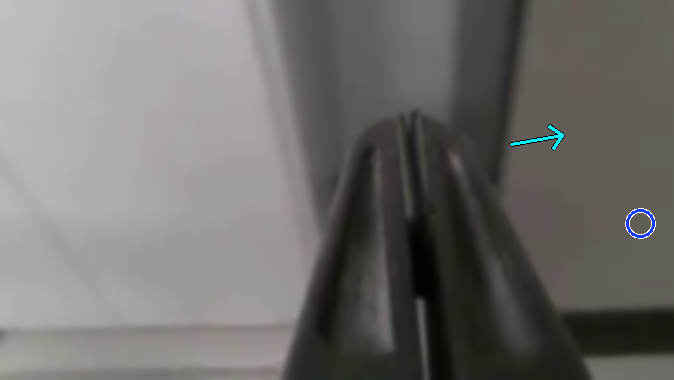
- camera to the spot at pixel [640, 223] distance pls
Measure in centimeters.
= 92.6
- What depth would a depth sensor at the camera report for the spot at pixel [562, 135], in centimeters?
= 74.0
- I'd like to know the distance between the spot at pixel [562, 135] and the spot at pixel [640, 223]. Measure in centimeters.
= 27.0
